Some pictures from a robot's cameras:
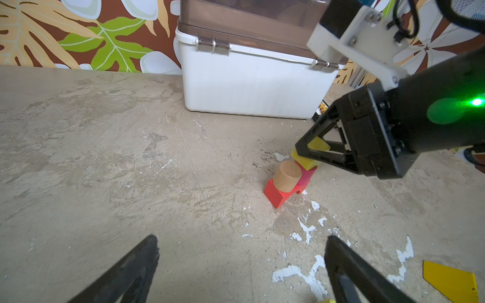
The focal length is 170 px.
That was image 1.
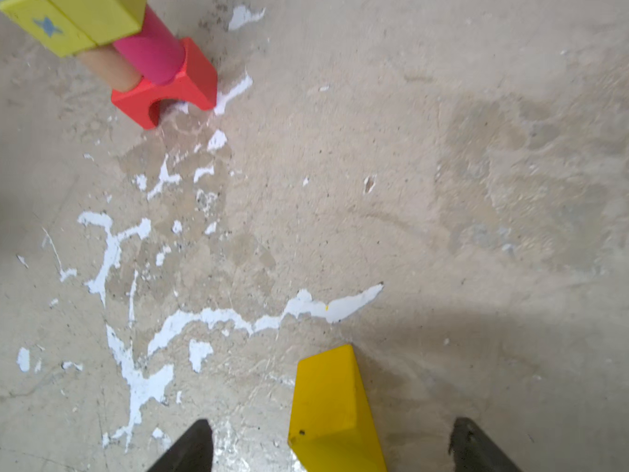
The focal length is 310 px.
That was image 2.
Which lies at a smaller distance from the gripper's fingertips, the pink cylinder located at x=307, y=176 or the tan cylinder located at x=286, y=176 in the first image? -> the tan cylinder
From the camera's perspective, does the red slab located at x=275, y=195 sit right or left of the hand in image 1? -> right
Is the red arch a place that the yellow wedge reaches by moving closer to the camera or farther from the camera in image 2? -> farther
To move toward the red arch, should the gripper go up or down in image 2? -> up
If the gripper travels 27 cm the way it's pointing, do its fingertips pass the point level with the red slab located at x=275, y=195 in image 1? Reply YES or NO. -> YES
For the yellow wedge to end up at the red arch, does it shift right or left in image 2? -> left
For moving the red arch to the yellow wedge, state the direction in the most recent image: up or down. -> down
